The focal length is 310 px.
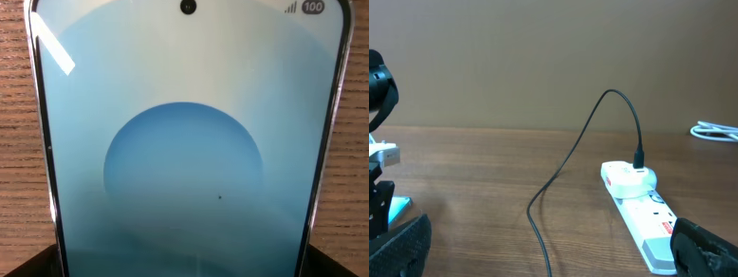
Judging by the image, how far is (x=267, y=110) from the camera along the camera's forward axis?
2.89 inches

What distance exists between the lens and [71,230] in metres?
0.082

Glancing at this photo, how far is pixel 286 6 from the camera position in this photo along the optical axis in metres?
0.067

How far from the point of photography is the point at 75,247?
3.29 inches

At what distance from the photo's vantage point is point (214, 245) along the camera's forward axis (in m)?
0.084

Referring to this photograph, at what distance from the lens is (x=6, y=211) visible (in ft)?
0.295

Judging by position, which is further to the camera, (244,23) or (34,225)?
(34,225)

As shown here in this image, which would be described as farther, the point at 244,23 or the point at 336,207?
the point at 336,207

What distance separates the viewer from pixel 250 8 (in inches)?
2.64

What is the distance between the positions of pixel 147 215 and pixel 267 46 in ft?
0.167

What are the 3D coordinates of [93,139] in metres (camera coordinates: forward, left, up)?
(0.074, 0.022, 0.000)

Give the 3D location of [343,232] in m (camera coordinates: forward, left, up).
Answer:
(0.093, -0.049, -0.029)

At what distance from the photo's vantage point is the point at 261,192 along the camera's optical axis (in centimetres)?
7.9

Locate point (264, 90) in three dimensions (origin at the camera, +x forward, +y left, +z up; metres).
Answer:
(0.072, -0.018, 0.011)

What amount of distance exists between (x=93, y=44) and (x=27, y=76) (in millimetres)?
22

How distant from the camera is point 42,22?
68mm

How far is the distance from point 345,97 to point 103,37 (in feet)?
0.203

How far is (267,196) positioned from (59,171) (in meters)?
0.053

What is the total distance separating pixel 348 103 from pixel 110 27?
62 mm

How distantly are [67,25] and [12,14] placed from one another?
0.058ft
